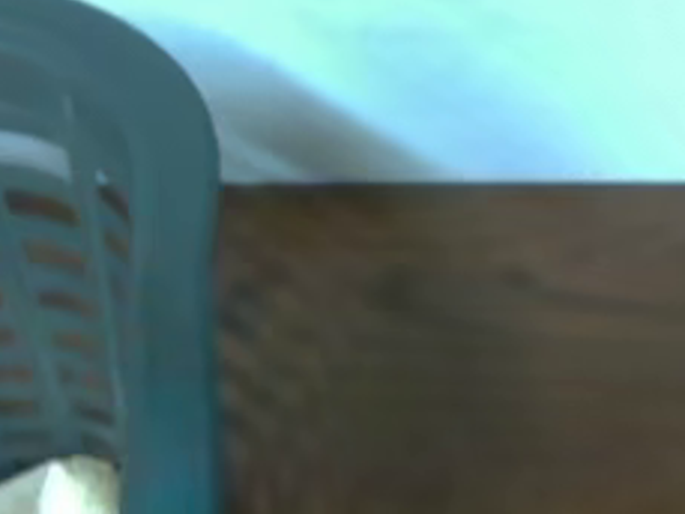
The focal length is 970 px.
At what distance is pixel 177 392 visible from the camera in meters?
0.226

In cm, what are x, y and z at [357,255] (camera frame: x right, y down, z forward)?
(1.1, 0.0, 58.3)

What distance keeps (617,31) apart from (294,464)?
28.9 centimetres

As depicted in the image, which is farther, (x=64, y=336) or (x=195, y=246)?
(x=64, y=336)

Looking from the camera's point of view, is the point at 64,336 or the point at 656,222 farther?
the point at 656,222

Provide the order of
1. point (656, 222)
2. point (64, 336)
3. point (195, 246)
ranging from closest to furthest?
1. point (195, 246)
2. point (64, 336)
3. point (656, 222)

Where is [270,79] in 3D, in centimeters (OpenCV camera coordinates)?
(-3.5, -9.5, 55.1)

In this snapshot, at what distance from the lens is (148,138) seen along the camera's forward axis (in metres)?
0.271

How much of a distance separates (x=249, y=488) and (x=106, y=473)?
0.312ft

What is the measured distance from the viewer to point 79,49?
0.289 metres

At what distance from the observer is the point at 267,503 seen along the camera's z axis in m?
0.491

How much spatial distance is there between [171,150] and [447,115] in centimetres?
32.6

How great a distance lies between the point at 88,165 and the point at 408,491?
0.261 metres

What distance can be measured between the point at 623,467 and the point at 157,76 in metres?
0.332

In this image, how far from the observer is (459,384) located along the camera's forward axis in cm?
52.9

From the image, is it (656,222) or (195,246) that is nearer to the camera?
(195,246)

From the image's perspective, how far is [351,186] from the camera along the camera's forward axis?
614 millimetres

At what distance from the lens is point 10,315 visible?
0.367m

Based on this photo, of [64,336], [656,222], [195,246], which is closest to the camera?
[195,246]

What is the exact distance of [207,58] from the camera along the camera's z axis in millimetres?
540

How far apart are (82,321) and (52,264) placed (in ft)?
0.094

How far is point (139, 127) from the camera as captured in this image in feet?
0.899

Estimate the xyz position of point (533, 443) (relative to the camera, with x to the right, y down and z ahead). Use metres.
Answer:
(0.102, 0.100, 0.506)
